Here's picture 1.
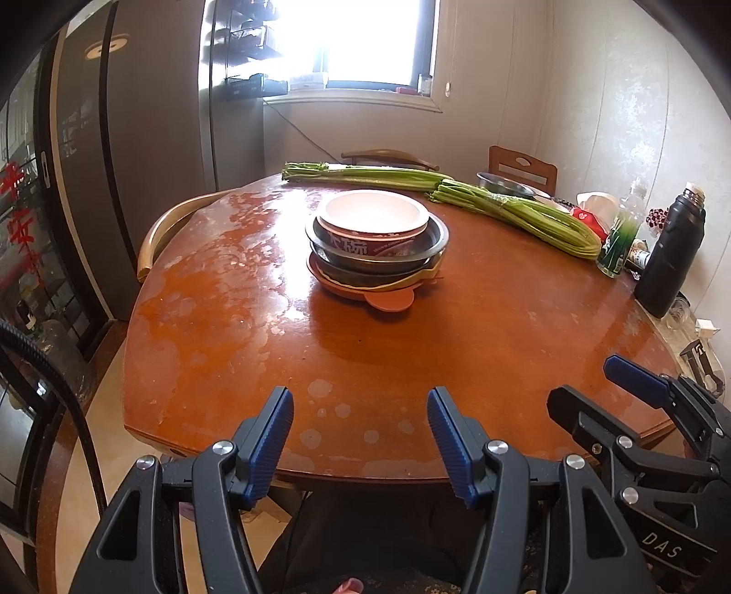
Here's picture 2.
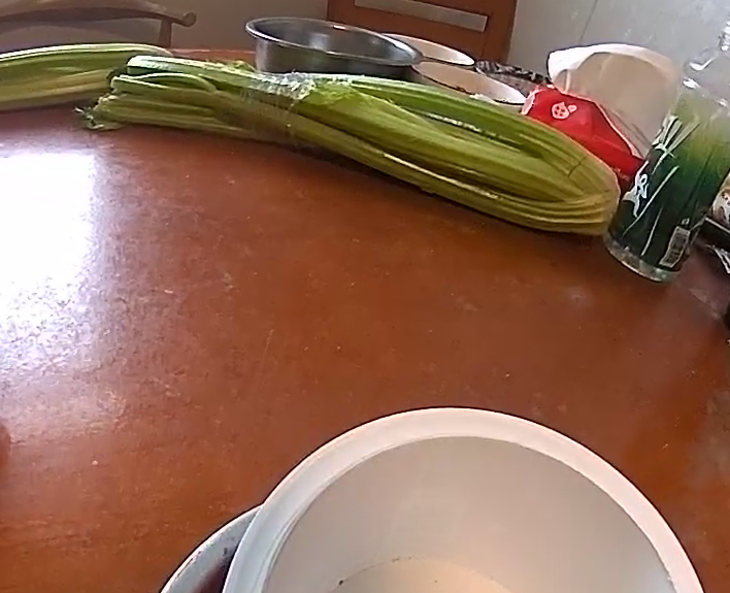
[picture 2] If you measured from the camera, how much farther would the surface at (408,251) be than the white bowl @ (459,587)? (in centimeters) 23.8
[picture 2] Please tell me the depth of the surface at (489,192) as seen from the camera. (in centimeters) 45.4
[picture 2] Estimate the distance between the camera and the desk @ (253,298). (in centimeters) 31.2
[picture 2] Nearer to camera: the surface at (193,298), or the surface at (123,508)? surface at (123,508)
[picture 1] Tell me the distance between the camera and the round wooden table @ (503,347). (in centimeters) 25.5
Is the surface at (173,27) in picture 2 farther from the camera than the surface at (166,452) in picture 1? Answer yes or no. Yes
